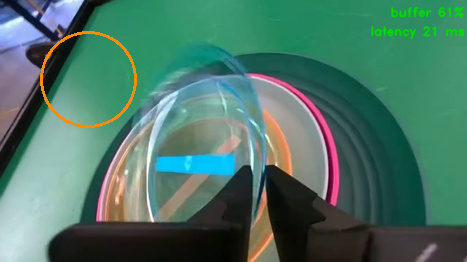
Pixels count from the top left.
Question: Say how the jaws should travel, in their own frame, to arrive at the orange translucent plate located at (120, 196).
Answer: Move 9.5 centimeters to the left, 4.6 centimeters down and 4.9 centimeters forward.

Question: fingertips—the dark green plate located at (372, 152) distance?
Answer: About 9.8 centimeters straight-line.

